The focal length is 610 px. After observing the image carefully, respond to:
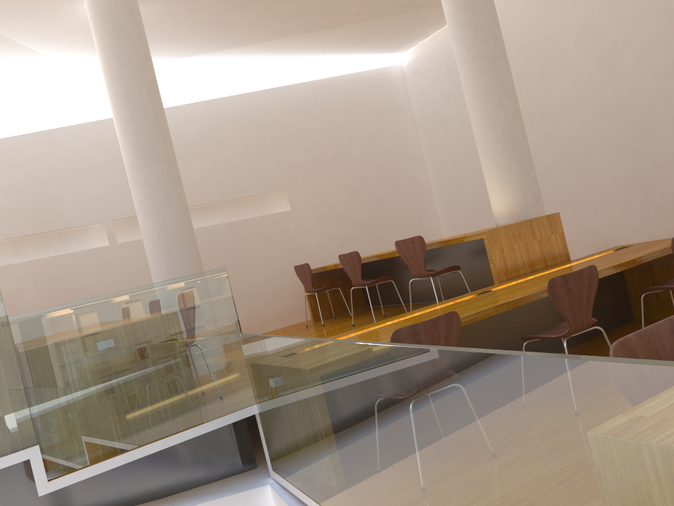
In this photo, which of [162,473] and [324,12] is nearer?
[162,473]

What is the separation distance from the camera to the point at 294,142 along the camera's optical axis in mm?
7806

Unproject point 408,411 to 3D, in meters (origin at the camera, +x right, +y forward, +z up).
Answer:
(0.21, 1.77, -0.46)

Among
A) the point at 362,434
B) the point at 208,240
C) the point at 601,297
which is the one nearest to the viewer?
the point at 362,434

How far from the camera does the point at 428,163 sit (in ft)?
28.5

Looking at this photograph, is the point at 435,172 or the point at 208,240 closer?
the point at 208,240

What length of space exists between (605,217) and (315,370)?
16.4 ft

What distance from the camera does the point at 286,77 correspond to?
26.3 ft

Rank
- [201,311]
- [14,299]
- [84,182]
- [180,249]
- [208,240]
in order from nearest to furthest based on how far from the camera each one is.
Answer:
[201,311] < [180,249] < [14,299] < [84,182] < [208,240]

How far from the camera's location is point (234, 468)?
138 inches

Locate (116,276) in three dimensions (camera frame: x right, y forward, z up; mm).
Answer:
(-2373, 6614, -253)

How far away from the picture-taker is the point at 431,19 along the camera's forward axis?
24.4 feet

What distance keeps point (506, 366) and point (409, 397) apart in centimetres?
49

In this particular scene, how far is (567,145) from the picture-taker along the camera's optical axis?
6613mm

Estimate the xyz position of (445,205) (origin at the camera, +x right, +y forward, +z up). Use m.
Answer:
(1.51, 8.56, 0.67)

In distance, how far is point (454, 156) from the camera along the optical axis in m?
8.19

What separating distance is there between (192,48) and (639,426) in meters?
6.45

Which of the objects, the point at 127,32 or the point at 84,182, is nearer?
the point at 127,32

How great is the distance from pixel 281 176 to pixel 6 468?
17.1 feet

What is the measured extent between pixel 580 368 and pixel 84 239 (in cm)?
645

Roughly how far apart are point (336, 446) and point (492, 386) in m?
1.14

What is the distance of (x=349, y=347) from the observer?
2054mm

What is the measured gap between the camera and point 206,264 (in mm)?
7091
